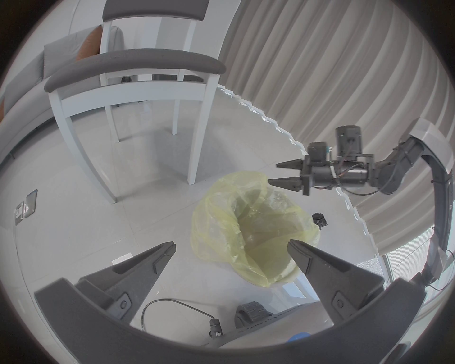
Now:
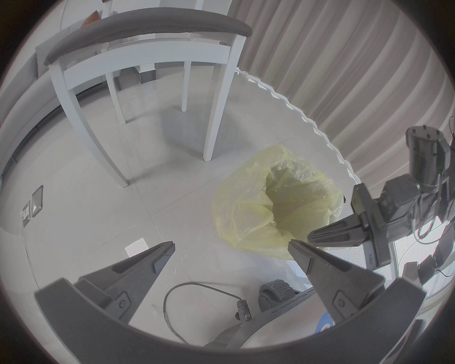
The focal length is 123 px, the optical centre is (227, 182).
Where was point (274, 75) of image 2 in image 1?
[265, 98]
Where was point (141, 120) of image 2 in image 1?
[134, 140]
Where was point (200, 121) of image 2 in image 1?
[189, 144]
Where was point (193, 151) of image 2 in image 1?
[178, 174]
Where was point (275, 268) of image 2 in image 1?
[253, 290]
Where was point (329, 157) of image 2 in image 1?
hidden
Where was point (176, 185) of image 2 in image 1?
[160, 205]
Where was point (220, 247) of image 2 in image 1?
[197, 267]
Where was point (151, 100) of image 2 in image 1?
[146, 120]
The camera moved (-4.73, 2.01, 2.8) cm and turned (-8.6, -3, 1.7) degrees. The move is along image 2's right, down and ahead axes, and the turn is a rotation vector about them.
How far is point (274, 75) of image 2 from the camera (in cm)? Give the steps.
Match in image 1: (265, 98)
Lens distortion: too large to triangulate
Depth ≈ 105.9 cm
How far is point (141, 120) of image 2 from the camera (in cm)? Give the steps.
Match in image 1: (134, 140)
Lens distortion: too large to triangulate
Depth ≈ 50.8 cm
